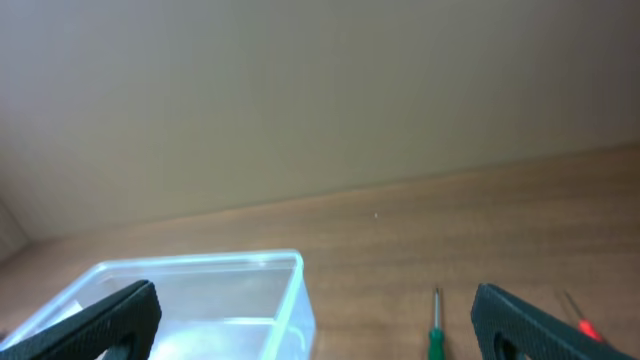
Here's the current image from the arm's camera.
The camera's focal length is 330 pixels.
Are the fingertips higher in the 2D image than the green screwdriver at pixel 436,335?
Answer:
yes
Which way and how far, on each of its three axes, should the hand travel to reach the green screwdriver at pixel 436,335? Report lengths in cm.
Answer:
right: 11.6 centimetres, then down: 20.0 centimetres, then forward: 15.3 centimetres
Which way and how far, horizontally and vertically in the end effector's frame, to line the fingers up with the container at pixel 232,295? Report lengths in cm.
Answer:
left: 10.5 centimetres, then down: 22.2 centimetres
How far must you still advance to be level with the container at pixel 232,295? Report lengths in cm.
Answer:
roughly 22.8 centimetres
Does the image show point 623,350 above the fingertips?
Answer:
no
